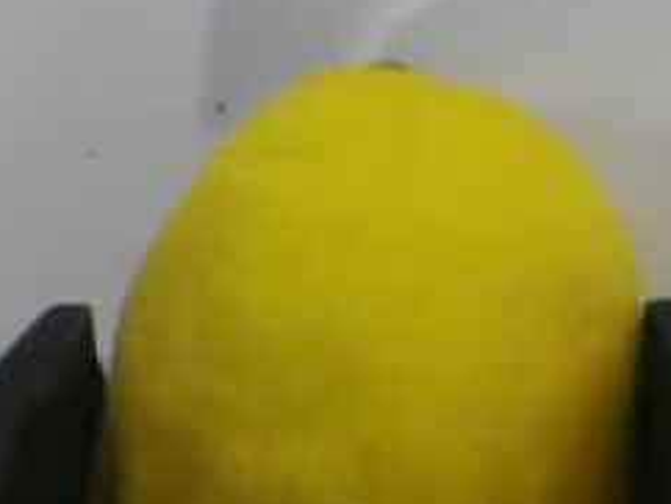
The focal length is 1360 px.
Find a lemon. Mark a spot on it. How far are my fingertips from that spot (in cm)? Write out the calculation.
Where the fingertips would meet: pixel (361, 397), depth: about 12.1 cm
Lemon: pixel (361, 444), depth: about 9.7 cm
Forward = object depth - fingertip depth = 9.7 - 12.1 = -2.4 cm
Right of the fingertips: about 0.0 cm
Down from the fingertips: about -0.2 cm
Straight-line distance = sqrt(forward^2 + right^2 + down^2) = sqrt((-2.4)^2 + 0.0^2 + (-0.2)^2) = 2.4 cm
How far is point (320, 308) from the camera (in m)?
0.101
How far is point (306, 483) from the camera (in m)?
0.097
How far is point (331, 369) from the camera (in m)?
0.099
